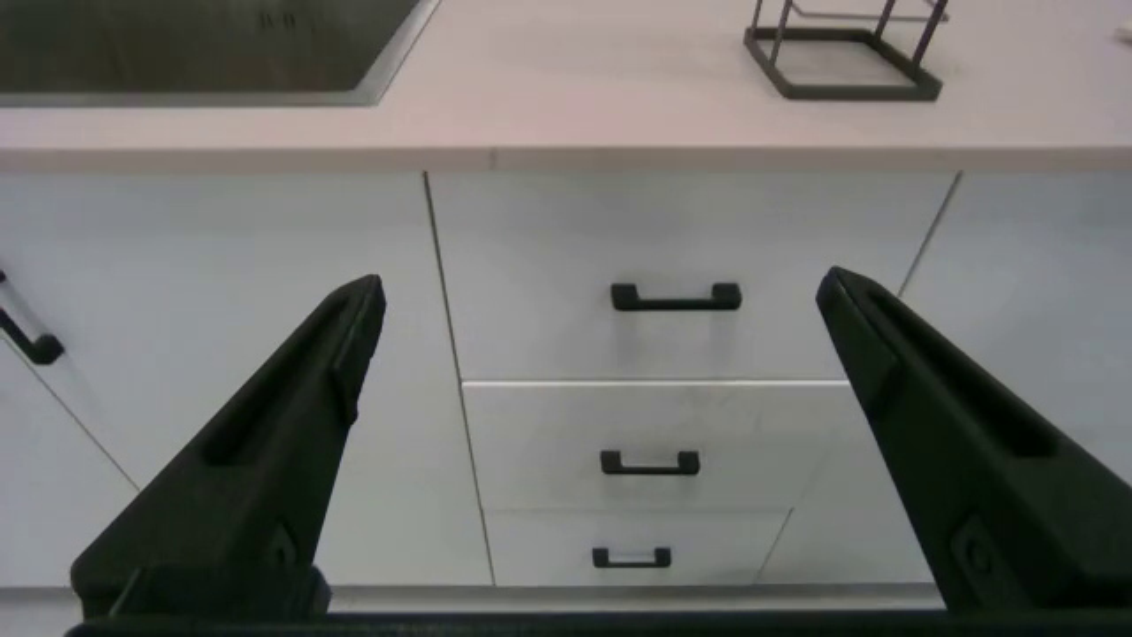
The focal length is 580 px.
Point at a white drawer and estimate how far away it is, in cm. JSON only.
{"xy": [717, 545], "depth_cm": 73.4}
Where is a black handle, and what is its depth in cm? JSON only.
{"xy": [662, 554], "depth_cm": 74.5}
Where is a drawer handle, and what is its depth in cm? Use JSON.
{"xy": [726, 301], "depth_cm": 44.3}
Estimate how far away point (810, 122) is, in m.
0.384
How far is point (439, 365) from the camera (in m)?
0.508
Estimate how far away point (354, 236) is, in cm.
41.5
